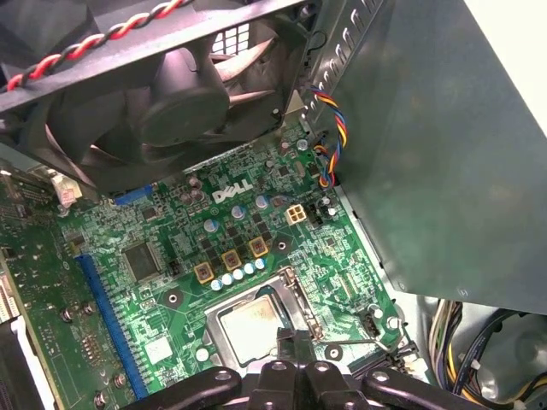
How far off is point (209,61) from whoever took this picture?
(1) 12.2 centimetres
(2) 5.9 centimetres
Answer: (1) 12.2 centimetres
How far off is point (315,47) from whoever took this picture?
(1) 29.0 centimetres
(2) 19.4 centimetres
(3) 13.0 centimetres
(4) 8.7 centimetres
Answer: (3) 13.0 centimetres
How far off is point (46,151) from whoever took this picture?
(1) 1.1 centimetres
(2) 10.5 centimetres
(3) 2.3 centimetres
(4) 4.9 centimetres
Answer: (2) 10.5 centimetres
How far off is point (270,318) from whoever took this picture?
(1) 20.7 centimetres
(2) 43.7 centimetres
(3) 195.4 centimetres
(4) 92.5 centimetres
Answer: (1) 20.7 centimetres
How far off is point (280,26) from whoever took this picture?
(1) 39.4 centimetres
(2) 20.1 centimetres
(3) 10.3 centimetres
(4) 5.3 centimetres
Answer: (3) 10.3 centimetres
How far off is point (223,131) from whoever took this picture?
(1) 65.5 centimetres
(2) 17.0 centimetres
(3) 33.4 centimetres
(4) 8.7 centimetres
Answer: (2) 17.0 centimetres
